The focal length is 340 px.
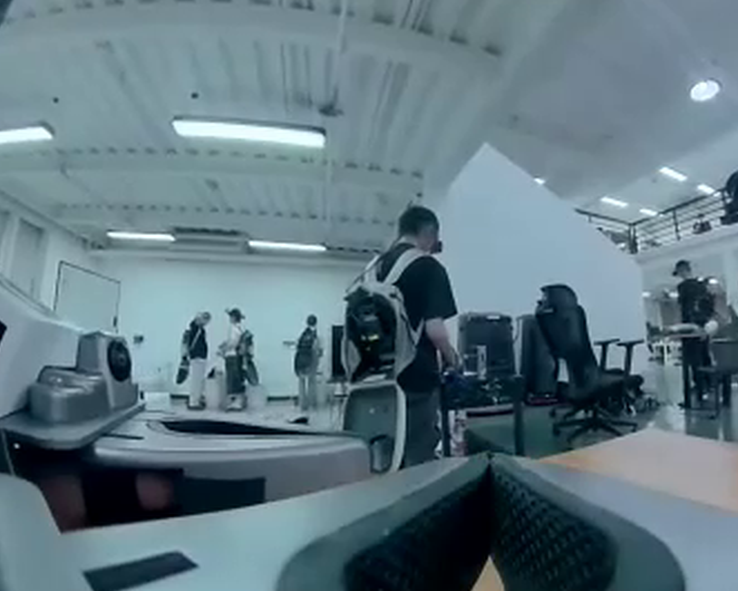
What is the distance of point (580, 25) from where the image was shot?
1.222 m

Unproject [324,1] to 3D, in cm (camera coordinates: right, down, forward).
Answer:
(-38.3, -165.3, 165.4)

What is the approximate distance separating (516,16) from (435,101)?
0.977m

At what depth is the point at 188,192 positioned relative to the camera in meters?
4.417

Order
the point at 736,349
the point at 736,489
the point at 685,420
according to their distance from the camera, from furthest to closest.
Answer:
the point at 685,420 → the point at 736,349 → the point at 736,489

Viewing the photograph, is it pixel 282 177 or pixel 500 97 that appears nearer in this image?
pixel 500 97

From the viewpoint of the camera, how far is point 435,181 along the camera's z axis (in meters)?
3.259

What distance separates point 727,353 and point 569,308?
4.601 ft

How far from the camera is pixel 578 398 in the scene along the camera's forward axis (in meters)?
1.740

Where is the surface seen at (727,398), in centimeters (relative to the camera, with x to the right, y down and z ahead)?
(311.1, 99.1, 180.1)

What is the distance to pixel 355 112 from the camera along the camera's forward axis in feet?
8.856

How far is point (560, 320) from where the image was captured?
1829mm

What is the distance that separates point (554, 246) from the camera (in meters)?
3.798

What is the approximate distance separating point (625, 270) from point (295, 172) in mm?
4857

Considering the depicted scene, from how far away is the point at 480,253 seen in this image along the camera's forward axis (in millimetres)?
3433

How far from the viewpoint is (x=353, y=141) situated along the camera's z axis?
3138mm

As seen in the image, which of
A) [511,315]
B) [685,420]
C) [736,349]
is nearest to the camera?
[736,349]

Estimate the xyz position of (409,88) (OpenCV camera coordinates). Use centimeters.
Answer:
(21.4, -155.8, 233.3)

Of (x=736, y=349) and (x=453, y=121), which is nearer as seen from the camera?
(x=736, y=349)

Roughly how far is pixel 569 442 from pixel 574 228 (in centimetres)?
327.3

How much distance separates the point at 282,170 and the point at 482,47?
7.910 ft

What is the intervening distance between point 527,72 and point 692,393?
3.320 m

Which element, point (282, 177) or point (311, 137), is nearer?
point (311, 137)
